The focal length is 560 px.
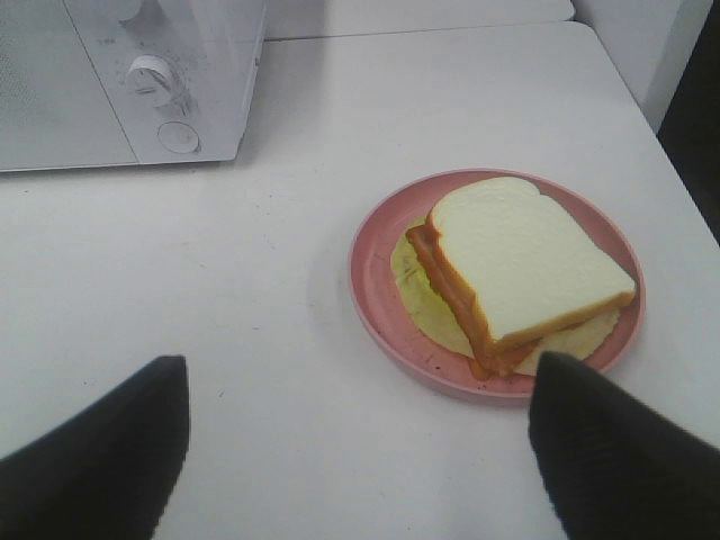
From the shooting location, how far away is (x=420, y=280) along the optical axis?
16.04 inches

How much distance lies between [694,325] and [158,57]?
449mm

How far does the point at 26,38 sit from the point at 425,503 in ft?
1.447

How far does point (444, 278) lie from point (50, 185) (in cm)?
39.8

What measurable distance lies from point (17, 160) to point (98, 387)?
0.256 meters

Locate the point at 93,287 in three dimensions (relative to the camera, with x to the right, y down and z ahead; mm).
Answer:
(-216, 32, 460)

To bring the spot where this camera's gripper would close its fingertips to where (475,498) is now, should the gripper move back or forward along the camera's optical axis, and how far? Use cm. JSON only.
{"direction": "forward", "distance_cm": 21.5}

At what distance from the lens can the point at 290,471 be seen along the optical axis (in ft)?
1.158

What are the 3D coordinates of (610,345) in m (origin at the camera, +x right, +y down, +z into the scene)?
(0.165, 0.064, 0.374)

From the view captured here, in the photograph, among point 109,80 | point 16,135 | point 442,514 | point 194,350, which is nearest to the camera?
point 442,514

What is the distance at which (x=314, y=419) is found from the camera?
1.227ft

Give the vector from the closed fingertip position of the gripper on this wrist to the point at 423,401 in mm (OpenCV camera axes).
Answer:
(42, 71, 256)

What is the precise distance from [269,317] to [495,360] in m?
0.172

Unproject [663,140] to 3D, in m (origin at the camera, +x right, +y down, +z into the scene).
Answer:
(0.322, -0.115, 0.601)

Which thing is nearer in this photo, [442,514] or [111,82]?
[442,514]

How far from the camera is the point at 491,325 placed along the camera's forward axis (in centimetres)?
34.9

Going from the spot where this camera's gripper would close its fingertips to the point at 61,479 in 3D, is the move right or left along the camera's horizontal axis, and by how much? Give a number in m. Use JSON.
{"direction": "left", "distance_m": 0.038}

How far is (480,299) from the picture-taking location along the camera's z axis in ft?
1.191

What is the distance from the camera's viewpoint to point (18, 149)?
51.6 cm

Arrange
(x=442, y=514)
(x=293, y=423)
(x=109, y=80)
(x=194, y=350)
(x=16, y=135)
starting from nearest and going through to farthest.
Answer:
(x=442, y=514), (x=293, y=423), (x=194, y=350), (x=109, y=80), (x=16, y=135)

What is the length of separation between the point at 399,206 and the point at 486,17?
0.367 metres

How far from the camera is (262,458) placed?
1.181 feet

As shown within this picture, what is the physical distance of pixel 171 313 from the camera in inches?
17.26

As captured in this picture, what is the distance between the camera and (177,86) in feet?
1.525

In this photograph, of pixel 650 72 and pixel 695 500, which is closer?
pixel 695 500

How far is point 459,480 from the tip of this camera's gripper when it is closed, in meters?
0.255

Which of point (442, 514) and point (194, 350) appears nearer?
point (442, 514)
